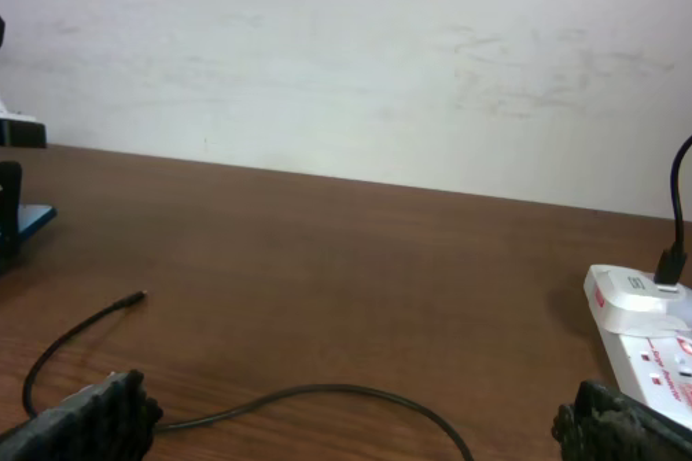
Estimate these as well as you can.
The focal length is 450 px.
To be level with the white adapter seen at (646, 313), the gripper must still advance 7.9 inches.
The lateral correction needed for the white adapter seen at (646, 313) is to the right.
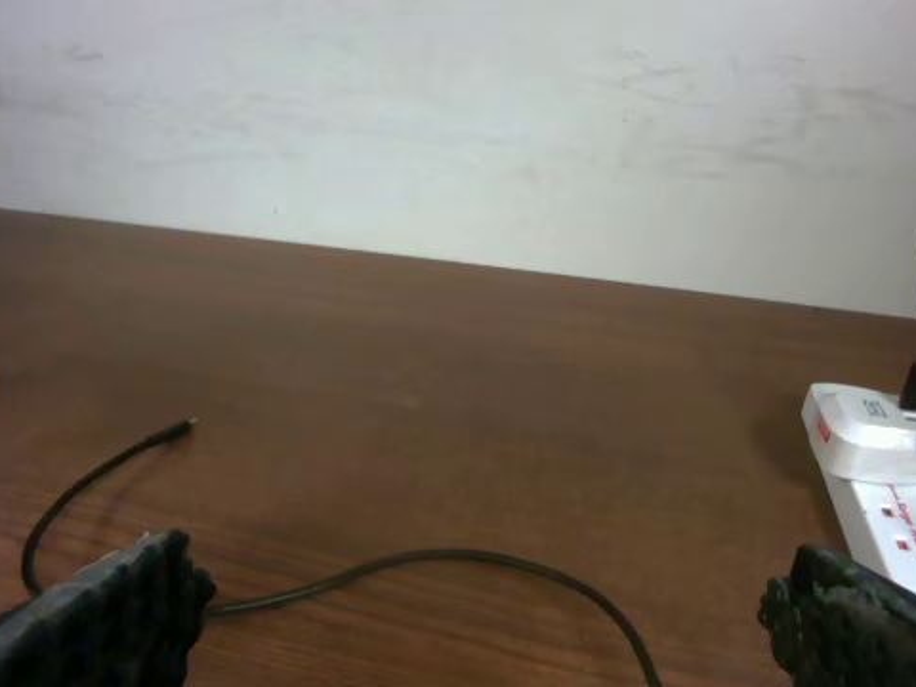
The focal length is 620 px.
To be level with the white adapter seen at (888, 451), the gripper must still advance 7.9 inches.
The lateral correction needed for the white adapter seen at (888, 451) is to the right.
